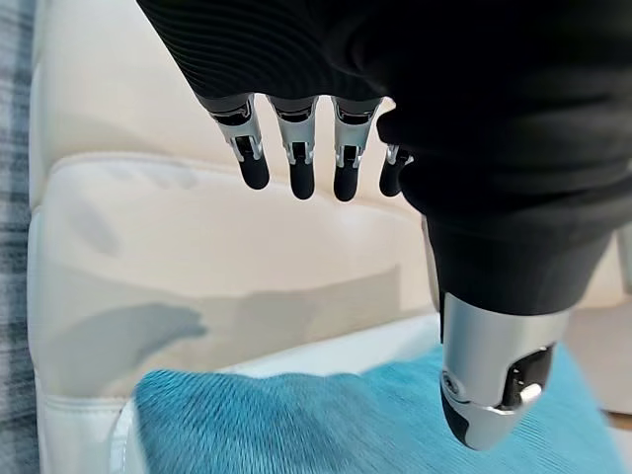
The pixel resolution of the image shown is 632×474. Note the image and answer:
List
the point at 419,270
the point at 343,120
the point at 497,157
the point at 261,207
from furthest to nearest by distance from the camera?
the point at 419,270 → the point at 261,207 → the point at 343,120 → the point at 497,157

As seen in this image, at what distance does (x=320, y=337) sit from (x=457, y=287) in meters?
0.30

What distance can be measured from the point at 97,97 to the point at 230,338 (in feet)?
0.72

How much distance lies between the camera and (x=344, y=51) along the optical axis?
0.184 feet

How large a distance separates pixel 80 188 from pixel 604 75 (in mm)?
295

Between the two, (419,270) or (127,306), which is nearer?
(127,306)

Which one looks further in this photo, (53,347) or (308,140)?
(53,347)

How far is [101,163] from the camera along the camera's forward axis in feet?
0.78

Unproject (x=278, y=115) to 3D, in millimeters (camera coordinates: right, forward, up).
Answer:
(-20, 141, 64)

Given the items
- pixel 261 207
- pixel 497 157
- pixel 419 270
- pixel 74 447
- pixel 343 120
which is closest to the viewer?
pixel 497 157

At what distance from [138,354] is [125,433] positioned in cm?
5.8

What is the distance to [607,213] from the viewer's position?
46 millimetres

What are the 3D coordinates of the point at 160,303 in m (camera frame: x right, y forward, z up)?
(-0.128, 0.245, -0.039)

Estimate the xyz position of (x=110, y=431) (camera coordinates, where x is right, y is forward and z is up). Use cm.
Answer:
(-14.0, 20.3, -11.6)

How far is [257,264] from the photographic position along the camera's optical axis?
29.9 cm

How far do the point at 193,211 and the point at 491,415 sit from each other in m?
0.26

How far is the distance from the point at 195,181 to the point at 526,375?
0.27 metres

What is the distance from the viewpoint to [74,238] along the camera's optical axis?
23.2cm

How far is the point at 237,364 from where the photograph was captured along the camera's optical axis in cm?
27.0

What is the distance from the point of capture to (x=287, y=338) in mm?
314

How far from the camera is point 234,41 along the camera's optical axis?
68 millimetres

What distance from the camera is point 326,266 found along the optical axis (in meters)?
0.36
